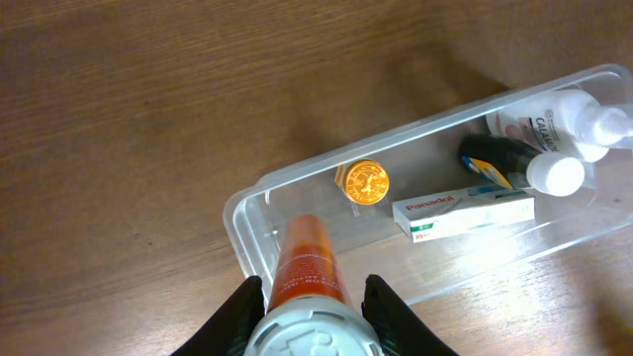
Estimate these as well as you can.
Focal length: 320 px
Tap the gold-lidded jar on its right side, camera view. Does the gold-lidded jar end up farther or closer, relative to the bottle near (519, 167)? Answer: farther
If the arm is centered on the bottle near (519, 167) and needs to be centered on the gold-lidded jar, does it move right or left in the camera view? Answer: left
